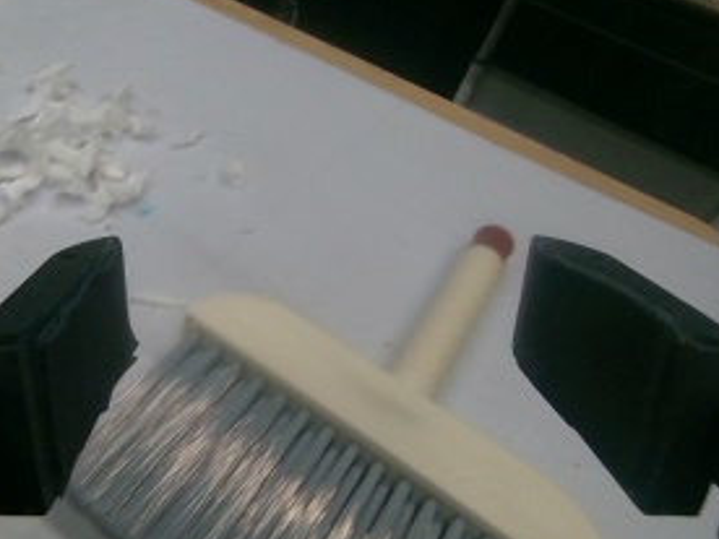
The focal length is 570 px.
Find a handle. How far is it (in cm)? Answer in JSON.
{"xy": [433, 345], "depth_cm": 25.3}
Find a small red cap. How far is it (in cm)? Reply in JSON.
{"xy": [491, 235], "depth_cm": 30.7}
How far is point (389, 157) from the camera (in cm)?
37.9
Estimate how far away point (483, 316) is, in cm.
28.0
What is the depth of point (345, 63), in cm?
53.3
